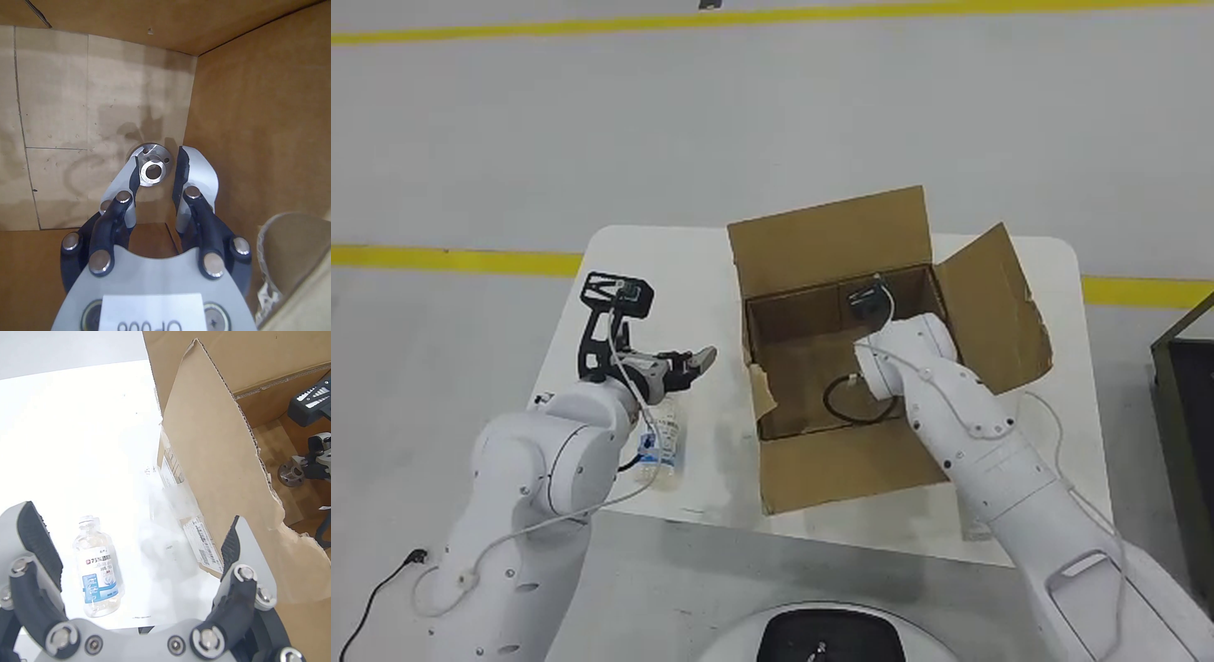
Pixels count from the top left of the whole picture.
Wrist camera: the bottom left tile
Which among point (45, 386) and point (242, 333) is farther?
point (45, 386)

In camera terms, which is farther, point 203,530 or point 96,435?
point 96,435

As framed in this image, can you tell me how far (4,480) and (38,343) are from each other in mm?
1385

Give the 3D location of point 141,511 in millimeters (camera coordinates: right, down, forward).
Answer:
(-50, 33, 409)

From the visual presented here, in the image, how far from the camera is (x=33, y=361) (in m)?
1.17

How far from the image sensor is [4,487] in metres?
0.38

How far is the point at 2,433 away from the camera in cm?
41.0

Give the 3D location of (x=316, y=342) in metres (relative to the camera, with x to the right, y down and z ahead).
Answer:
(0.224, -0.228, 0.303)

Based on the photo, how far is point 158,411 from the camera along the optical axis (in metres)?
0.46

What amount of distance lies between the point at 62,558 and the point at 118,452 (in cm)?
25.8

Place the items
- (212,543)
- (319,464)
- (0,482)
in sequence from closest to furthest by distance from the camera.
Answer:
(212,543), (319,464), (0,482)

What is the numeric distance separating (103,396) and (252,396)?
322 mm

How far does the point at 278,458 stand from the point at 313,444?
9.0 centimetres

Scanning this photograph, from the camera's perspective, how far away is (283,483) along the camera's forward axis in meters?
0.45

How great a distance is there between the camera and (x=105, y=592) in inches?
12.13

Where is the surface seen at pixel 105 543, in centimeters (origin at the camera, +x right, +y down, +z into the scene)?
(-11.2, 8.8, 34.6)

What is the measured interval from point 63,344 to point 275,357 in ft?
4.91

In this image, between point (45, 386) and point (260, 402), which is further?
point (45, 386)

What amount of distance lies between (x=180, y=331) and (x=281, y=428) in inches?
13.74

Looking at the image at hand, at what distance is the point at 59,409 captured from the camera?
1.435 ft

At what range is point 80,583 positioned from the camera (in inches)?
12.29

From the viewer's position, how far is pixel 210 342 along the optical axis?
0.26 m

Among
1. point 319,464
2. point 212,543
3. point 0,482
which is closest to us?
point 212,543
